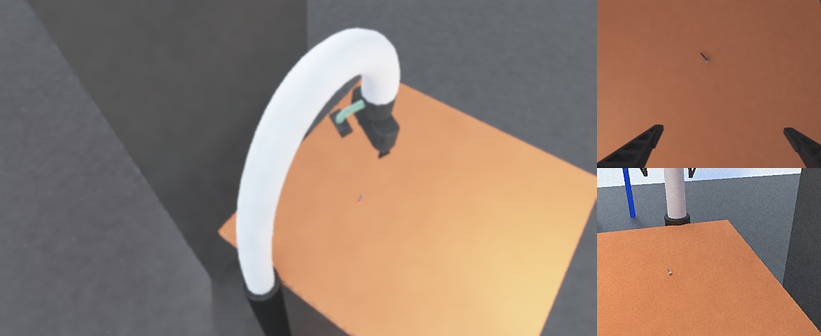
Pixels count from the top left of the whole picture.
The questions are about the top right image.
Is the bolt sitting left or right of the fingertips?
left
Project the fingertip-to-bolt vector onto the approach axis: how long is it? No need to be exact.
225 mm
